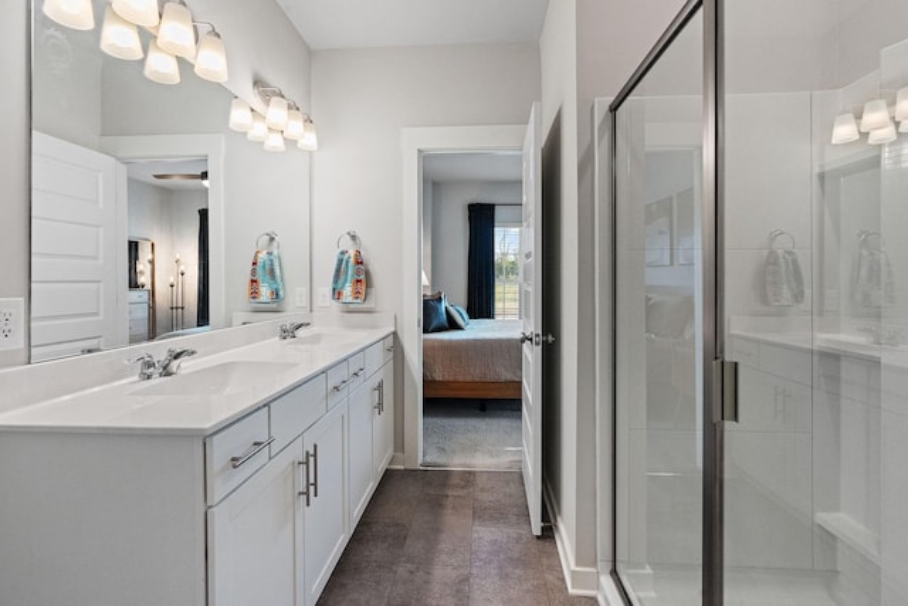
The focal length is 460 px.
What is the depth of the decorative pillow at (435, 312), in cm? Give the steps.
Endpoints: (437, 292), (437, 332)
True span ≈ 38.9 cm
Span in pixels = 332 − 292 = 40 px
Depth = focal length × true span ÷ span in pixels = 460 × 38.9 ÷ 40 = 447.4 cm
